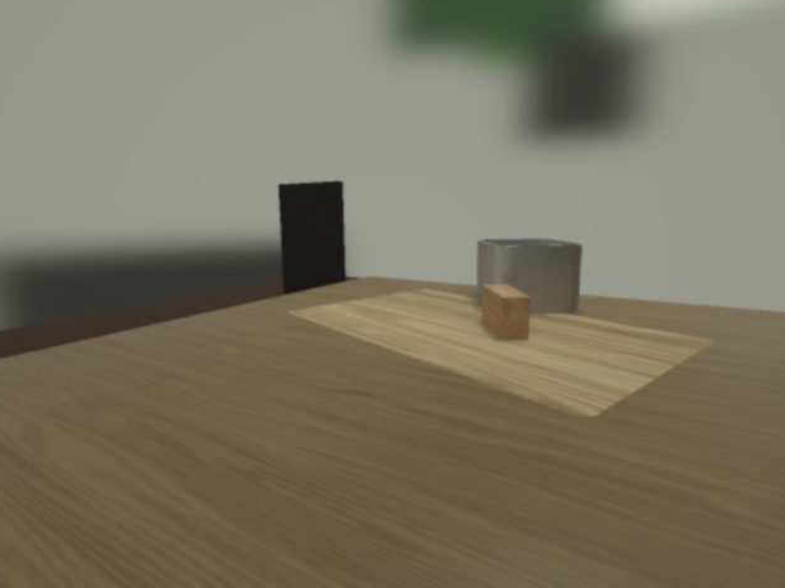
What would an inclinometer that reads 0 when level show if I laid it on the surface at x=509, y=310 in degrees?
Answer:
Approximately 90 deg
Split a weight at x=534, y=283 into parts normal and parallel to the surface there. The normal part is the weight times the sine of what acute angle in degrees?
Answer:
Approximately 0 deg
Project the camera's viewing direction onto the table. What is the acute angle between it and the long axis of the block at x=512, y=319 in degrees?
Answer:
Approximately 3 deg
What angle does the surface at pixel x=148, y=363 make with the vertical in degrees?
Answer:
Approximately 90 deg
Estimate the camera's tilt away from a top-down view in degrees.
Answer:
Approximately 79 deg
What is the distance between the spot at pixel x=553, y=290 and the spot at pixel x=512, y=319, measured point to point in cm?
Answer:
Approximately 18.6 cm
